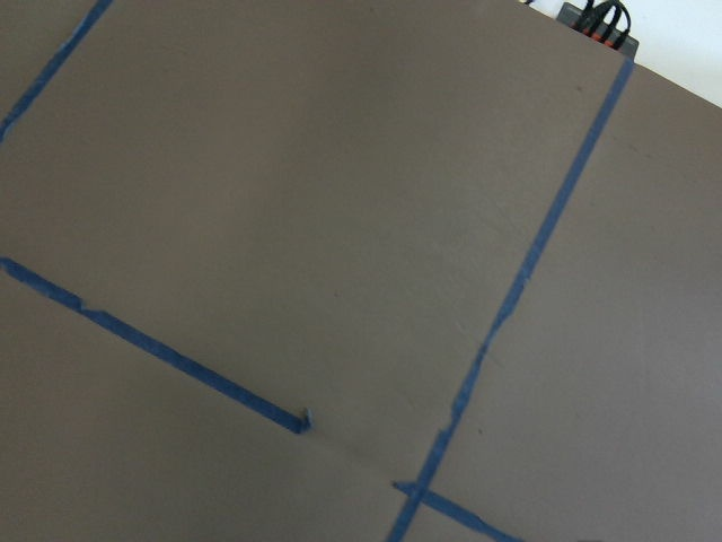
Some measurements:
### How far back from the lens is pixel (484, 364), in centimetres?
Its depth is about 38.1 cm.

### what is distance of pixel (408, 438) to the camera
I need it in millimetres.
365 mm, roughly.

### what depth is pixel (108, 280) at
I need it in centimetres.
Approximately 37.0 cm.

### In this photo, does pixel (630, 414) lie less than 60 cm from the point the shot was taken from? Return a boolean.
true

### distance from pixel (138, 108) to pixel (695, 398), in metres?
The distance is about 0.476 m.

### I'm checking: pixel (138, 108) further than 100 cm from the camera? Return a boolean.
false

